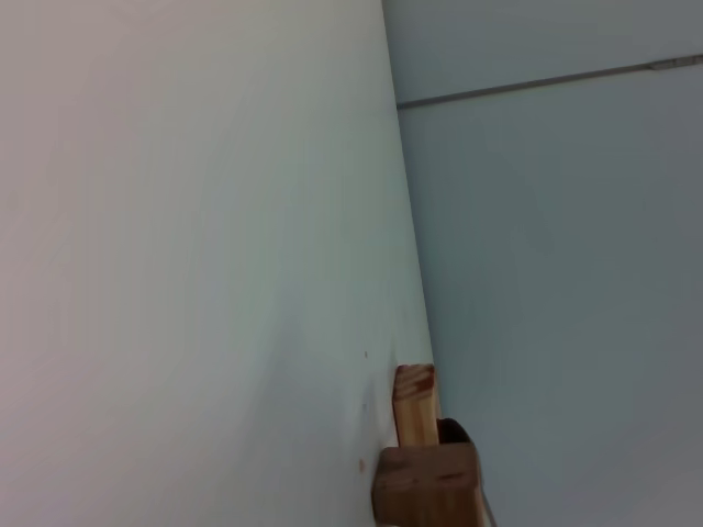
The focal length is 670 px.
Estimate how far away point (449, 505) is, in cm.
18.9
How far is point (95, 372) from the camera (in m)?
0.07
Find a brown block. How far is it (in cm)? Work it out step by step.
Pixel: (425, 485)
Edge pixels: (374, 485), (478, 485)
Apparent size = 478 − 374 = 104 px
Actual size ≈ 3.1 cm
Depth = focal length × actual size / apparent size = 670 × 3.1 / 104 = 20.0 cm
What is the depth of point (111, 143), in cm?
7.5
